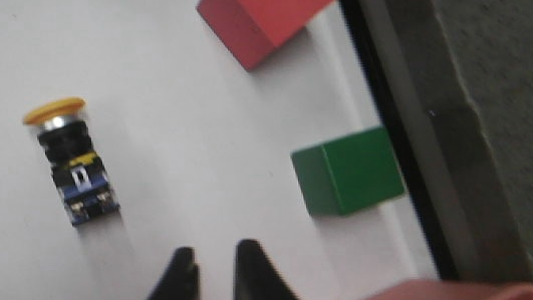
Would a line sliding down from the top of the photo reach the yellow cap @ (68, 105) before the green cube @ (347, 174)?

yes

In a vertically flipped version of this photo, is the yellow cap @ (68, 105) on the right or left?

left

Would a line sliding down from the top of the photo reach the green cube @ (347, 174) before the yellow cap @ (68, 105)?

no

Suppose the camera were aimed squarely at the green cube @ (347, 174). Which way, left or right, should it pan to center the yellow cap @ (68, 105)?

left

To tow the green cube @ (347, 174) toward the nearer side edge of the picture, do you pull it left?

no

